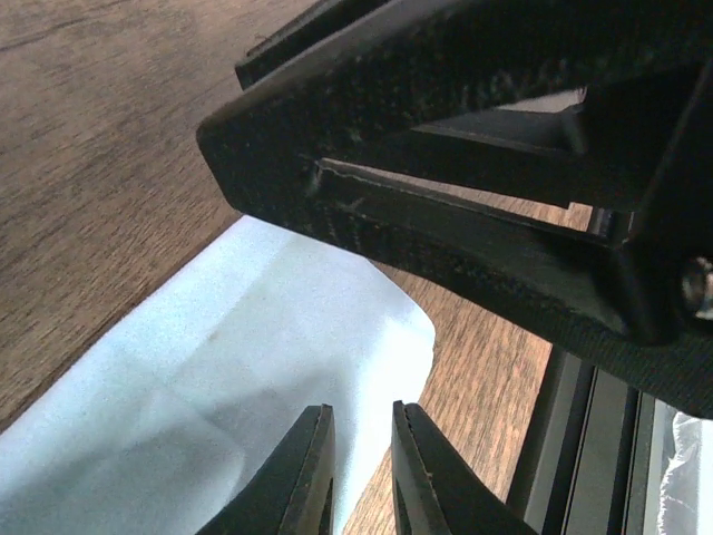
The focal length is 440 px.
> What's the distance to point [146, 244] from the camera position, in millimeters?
Its depth is about 100 mm.
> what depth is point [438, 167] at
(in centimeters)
About 8.2 cm from the camera.
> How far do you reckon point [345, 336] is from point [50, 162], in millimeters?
I get 80 mm.
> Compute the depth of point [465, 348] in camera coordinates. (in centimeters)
Estimated at 14.3 cm.
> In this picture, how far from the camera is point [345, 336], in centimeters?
12.0 cm, roughly.
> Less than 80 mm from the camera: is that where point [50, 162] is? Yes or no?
No
